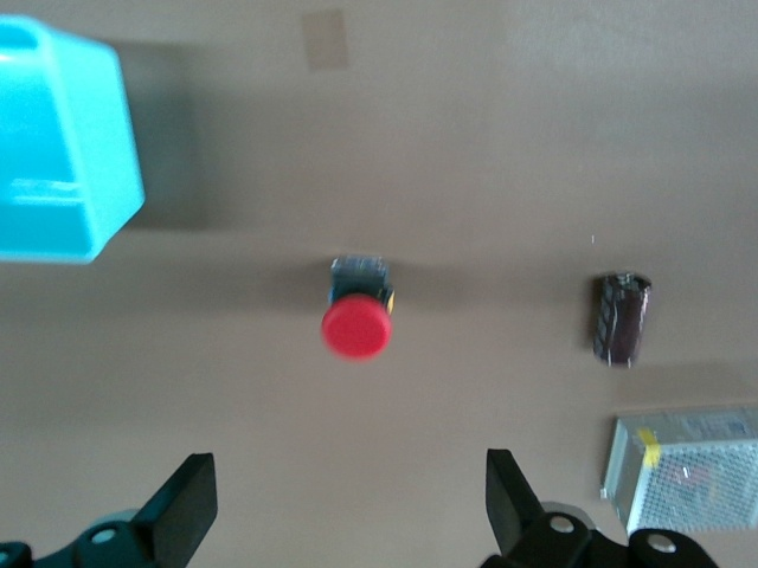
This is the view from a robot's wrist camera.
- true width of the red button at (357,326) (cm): 3.8
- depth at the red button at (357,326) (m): 0.256
